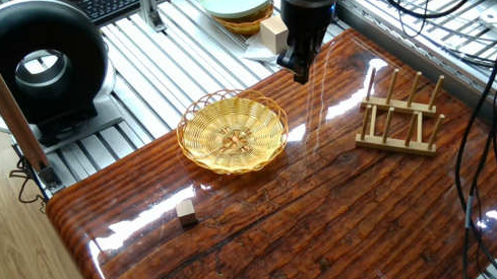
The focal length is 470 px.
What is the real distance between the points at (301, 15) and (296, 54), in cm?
9.1
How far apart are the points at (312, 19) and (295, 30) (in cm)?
3.1
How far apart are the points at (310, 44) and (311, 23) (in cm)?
4.6
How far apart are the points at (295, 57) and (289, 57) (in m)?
0.014
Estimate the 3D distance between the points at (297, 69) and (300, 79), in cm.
5.7
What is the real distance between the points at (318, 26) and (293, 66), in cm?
6.6
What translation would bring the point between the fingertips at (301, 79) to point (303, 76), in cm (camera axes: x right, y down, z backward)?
0.3, -0.1, 1.9
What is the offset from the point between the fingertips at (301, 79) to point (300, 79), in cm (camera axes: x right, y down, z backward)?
-0.2, 0.4, 2.0
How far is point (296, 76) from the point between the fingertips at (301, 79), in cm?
2.2
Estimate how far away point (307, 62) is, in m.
0.717
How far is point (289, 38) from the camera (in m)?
0.658
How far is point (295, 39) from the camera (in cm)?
65.7
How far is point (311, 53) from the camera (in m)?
0.700
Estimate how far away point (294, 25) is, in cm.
63.8
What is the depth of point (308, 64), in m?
0.726
